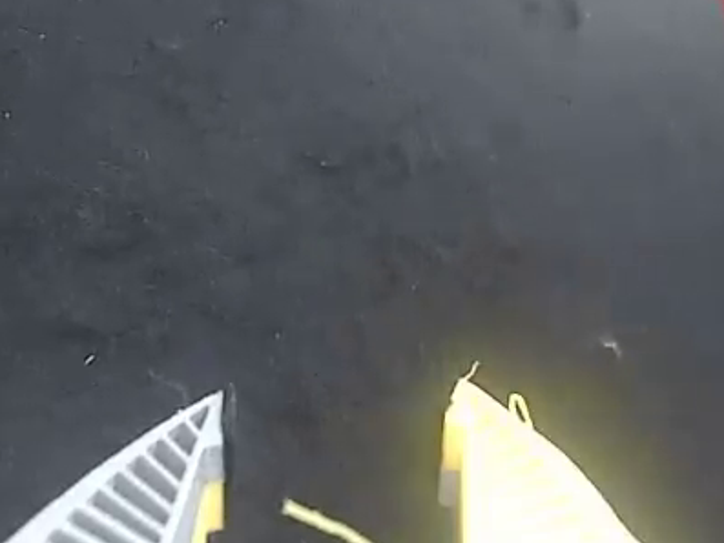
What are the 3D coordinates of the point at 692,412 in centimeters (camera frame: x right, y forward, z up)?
(12.4, 31.8, -5.3)

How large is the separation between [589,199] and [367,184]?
0.105 meters

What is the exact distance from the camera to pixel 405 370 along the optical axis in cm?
26.0

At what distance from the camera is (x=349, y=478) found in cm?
23.6

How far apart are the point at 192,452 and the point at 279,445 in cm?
11.7

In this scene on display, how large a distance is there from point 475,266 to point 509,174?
4.8cm

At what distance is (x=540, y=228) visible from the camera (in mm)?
316

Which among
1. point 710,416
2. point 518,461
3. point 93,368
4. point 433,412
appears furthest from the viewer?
point 710,416

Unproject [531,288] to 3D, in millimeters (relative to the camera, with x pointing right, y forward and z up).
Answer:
(61, 301, -6)

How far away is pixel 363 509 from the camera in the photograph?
0.234 meters

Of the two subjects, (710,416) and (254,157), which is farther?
(710,416)

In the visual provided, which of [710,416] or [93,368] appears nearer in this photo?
[93,368]

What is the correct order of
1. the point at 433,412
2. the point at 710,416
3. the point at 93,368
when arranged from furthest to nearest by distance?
the point at 710,416
the point at 433,412
the point at 93,368

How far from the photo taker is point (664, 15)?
42.0cm

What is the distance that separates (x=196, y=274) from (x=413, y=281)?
7.5 cm

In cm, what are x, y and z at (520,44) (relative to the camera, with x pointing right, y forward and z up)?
(6.6, 35.4, 9.5)

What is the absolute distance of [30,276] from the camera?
213 mm

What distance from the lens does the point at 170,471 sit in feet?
0.359

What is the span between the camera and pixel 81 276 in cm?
22.0

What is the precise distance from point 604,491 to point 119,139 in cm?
19.4

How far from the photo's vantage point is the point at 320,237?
0.866ft
